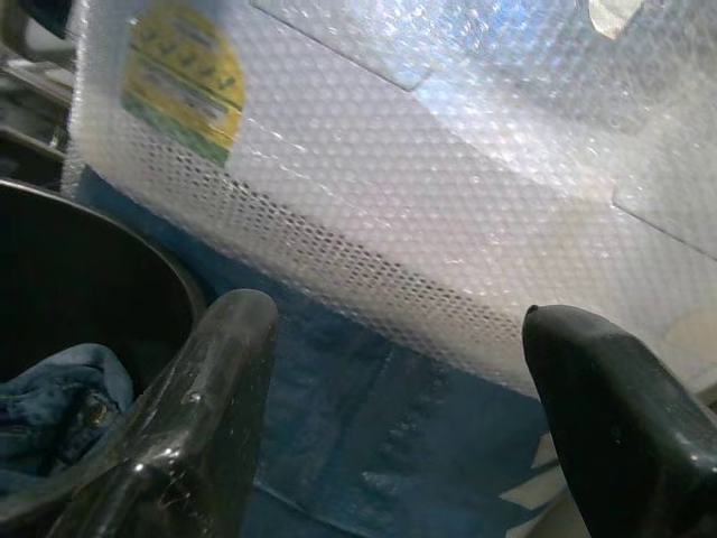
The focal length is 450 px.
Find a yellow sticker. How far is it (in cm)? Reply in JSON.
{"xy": [183, 89], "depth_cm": 28.5}
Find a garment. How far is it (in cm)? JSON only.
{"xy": [63, 404], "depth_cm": 32.1}
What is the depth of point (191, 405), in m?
0.060
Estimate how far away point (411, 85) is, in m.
0.260
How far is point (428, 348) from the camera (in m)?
0.370
